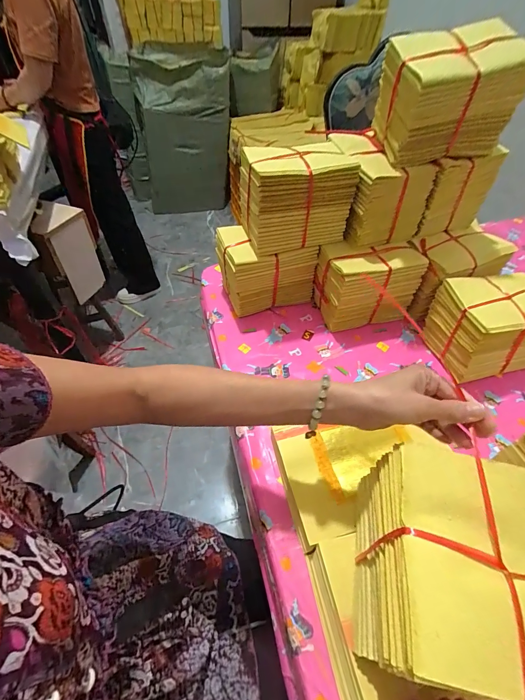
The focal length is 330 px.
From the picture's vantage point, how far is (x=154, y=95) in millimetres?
1912

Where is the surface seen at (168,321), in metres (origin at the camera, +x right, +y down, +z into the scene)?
(-0.480, -0.147, 1.685)

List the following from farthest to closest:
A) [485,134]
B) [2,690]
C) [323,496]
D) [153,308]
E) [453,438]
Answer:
1. [153,308]
2. [485,134]
3. [323,496]
4. [453,438]
5. [2,690]

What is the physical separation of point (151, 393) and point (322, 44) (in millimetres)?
2331

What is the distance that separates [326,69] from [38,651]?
2527 mm

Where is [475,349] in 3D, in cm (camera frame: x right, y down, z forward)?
(33.1, -0.1, 51.5)

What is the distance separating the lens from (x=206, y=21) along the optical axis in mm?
1898

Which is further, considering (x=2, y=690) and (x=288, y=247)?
(x=288, y=247)

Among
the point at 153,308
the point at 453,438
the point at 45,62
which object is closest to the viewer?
the point at 453,438

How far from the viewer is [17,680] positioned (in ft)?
0.594

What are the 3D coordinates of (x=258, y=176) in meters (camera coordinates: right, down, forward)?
(-0.006, -0.258, 0.491)

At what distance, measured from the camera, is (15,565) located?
8.03 inches

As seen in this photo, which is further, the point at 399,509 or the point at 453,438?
the point at 453,438

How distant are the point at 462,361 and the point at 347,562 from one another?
36.9 centimetres

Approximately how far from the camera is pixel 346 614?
0.335 meters

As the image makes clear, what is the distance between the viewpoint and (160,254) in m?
2.054

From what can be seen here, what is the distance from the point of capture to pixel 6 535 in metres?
0.211

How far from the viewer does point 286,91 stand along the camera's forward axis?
2069mm

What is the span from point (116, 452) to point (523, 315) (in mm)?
1289

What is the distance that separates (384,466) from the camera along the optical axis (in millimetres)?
334

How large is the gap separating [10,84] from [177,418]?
1560mm

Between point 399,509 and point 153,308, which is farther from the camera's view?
point 153,308

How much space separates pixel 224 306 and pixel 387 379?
42.5 centimetres
